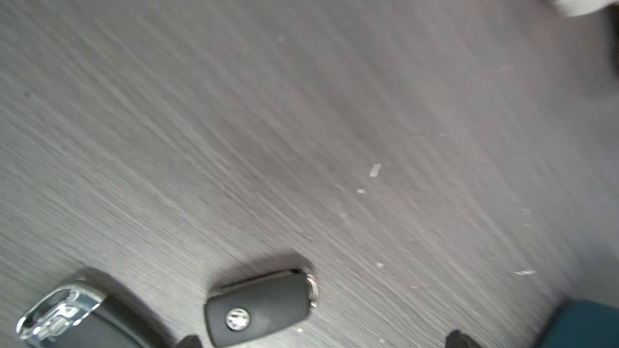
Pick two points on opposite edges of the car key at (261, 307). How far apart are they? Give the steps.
Physical span ≈ 3.5 cm
Endpoints: (253, 278), (270, 334)
Span in pixels = sqrt((270 - 253)^2 + (334 - 278)^2) = 59 px
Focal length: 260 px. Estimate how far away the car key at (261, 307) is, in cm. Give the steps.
Distance = focal length * physical span / span in pixels = 260 * 3.5 / 59 = 15.4 cm
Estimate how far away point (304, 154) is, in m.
0.172
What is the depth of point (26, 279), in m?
0.135
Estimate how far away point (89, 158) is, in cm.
13.8
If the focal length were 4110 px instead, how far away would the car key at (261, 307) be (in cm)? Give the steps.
Distance = focal length * physical span / span in pixels = 4110 * 3.5 / 59 = 243.8 cm
